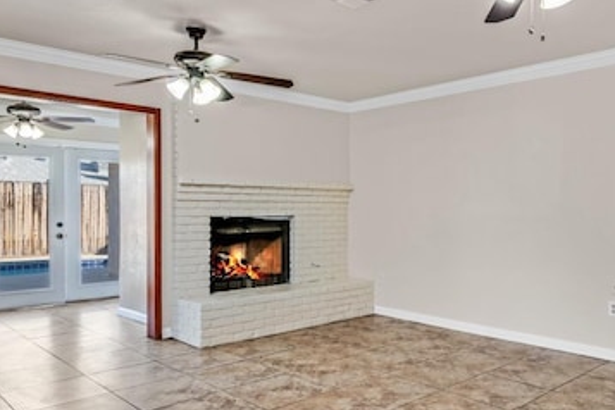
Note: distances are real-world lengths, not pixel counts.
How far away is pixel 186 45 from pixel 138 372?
2.58m

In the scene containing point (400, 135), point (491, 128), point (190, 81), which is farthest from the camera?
point (400, 135)

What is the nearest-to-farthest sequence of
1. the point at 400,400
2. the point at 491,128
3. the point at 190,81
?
the point at 400,400, the point at 190,81, the point at 491,128

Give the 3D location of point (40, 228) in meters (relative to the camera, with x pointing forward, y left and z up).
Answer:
(7.61, 3.46, -0.31)

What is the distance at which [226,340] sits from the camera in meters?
5.09

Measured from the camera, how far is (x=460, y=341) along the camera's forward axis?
4.93m

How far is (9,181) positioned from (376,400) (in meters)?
5.94

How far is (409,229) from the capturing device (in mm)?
5917

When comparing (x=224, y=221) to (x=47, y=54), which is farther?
(x=224, y=221)

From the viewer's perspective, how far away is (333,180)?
6518 millimetres

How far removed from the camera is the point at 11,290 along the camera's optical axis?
24.2 feet

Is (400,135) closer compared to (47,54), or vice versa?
(47,54)

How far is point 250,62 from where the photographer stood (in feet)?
16.2

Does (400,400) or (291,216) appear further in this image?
(291,216)

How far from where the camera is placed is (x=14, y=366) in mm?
4638

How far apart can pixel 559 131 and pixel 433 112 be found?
57.0 inches

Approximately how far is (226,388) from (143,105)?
107 inches

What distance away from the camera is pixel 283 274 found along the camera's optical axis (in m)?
6.23

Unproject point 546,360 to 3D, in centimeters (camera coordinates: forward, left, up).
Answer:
(425, -198, -128)

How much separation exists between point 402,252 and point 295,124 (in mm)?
1872

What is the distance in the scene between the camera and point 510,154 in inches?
195

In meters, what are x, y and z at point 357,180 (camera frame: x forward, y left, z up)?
(6.57, -0.63, 0.30)

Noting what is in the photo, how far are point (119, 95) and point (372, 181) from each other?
9.31 feet
